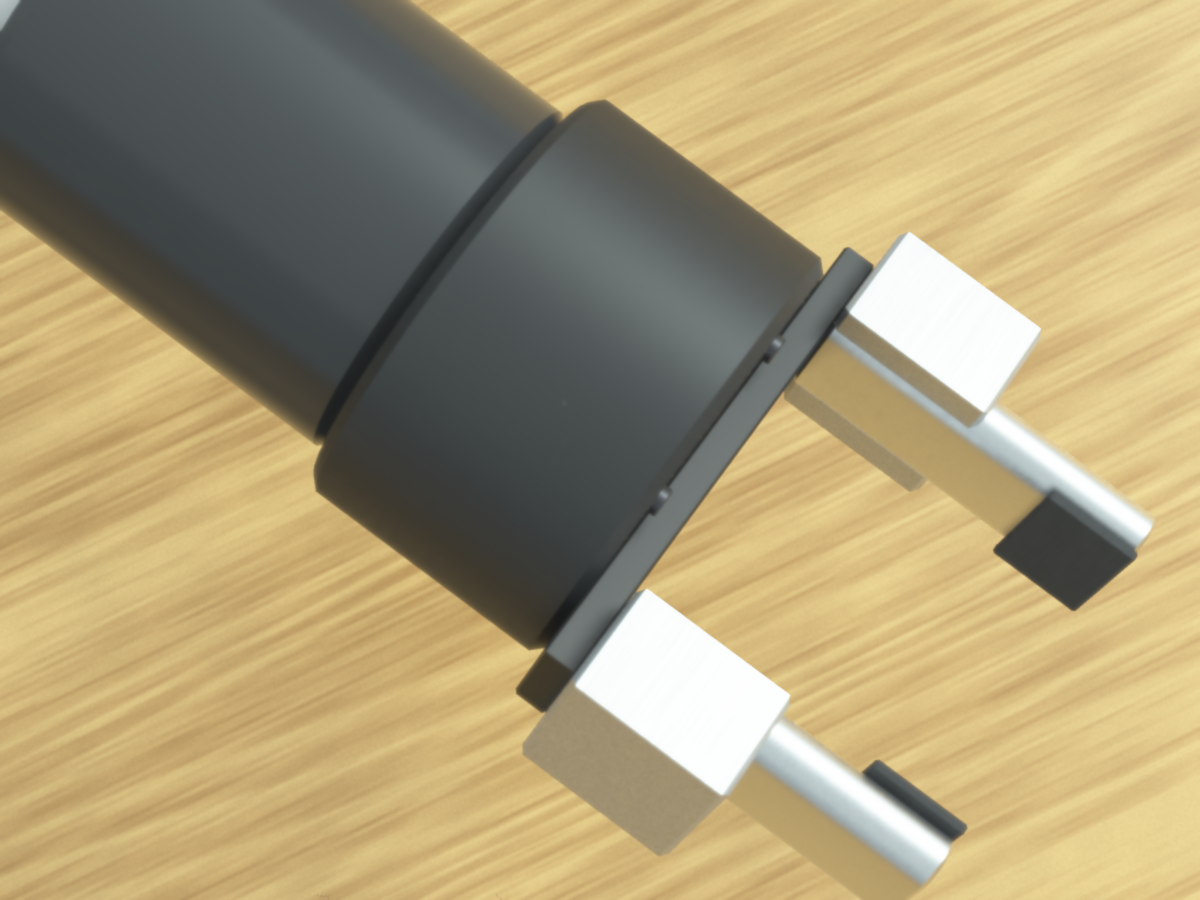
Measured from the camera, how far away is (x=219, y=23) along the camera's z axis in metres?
0.422

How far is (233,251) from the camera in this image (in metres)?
0.424

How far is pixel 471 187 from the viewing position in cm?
42.2

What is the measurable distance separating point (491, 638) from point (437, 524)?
247 mm

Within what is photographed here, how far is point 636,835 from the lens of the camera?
0.439 m

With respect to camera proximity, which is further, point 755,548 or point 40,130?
point 755,548

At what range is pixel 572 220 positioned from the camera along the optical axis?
417 millimetres

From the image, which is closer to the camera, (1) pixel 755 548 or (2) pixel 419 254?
(2) pixel 419 254

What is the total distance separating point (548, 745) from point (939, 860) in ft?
0.204

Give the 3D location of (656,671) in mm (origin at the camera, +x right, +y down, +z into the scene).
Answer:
(8, 33, 416)

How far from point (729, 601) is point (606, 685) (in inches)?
10.27

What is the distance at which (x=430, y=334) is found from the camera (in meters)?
0.414

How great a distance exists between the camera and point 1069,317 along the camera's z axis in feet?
2.239

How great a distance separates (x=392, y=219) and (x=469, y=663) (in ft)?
0.869

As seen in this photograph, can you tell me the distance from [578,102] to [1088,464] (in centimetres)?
15.2

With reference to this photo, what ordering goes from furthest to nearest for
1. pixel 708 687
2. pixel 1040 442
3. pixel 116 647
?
pixel 116 647 > pixel 1040 442 > pixel 708 687

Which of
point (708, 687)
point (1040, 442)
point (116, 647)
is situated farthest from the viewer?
point (116, 647)

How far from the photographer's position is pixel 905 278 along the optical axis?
1.496ft

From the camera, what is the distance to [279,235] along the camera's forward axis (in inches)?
16.58

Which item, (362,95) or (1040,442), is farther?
(1040,442)

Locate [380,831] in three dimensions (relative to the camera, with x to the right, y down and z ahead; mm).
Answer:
(-52, 90, 664)

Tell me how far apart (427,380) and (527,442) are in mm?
17

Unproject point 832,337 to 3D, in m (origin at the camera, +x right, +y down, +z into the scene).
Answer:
(0.038, -0.018, 0.457)
